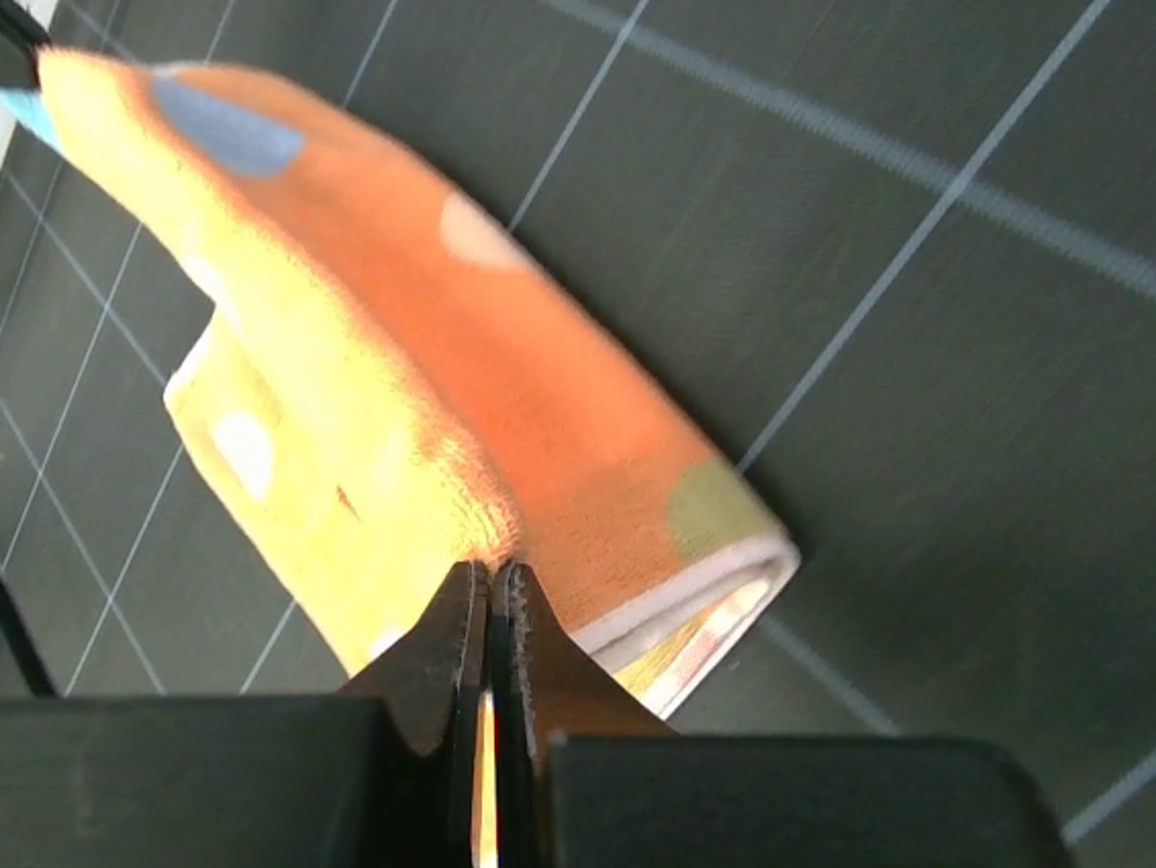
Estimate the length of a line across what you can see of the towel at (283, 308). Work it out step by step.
Physical span ≈ 25.5 cm
Edges: (40, 64), (676, 701)
Span in pixels = √((676 - 40)² + (701 - 64)²) = 900 px
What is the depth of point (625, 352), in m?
0.230
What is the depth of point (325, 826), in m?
0.032
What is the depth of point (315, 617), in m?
0.294
